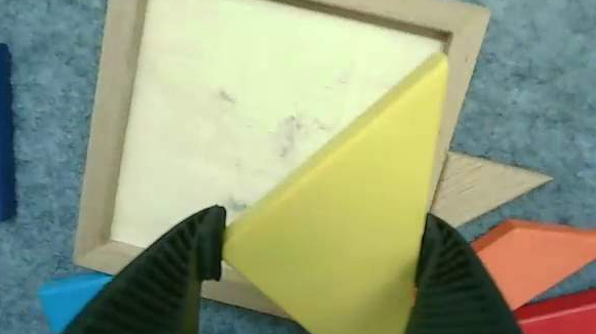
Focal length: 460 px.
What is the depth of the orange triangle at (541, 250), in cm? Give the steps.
Physical size ≈ 2.4 cm
Edges: (523, 220), (559, 280)
Apparent size = √((559 − 523)² + (280 − 220)²) = 70 px
Distance = focal length × physical size / apparent size = 460 × 2.4 / 70 = 15.8 cm
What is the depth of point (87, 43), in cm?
16.6
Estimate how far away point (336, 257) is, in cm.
10.9
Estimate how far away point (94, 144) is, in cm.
16.3
